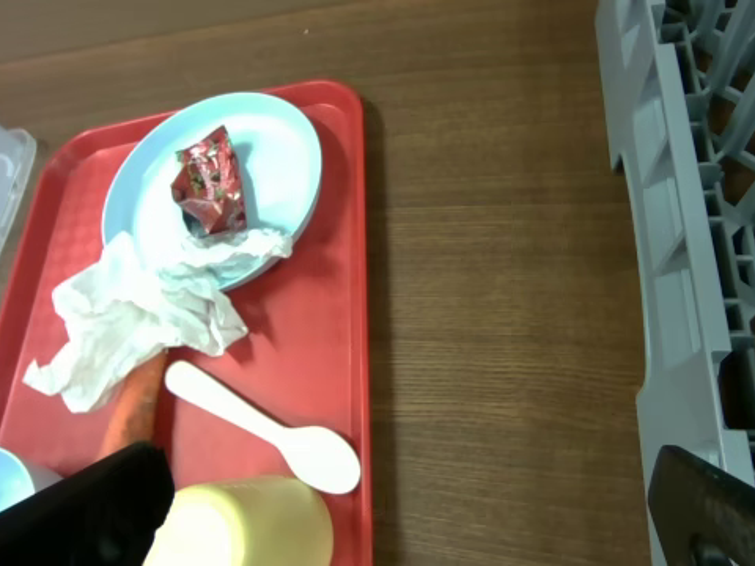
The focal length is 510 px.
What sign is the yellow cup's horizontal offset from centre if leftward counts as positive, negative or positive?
positive
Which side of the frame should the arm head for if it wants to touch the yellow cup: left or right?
left
